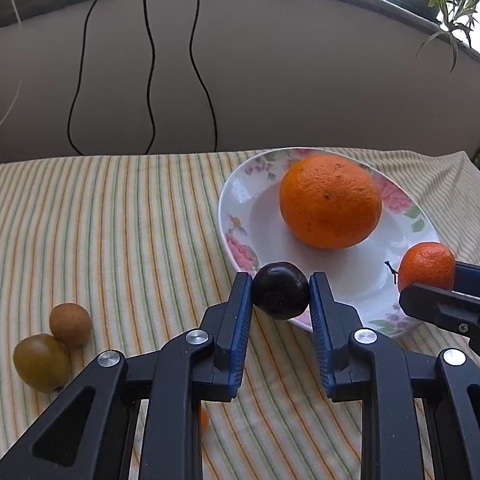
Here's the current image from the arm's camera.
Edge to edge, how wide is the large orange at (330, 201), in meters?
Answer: Something like 0.07 m.
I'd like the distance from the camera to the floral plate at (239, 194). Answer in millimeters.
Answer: Looks like 207 mm.
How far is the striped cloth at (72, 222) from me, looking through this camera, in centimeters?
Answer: 18 cm from the camera.
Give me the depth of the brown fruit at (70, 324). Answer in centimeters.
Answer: 12 cm from the camera.
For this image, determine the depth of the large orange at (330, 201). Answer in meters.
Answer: Approximately 0.18 m.
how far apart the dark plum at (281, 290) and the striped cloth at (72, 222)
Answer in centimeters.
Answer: ~17 cm
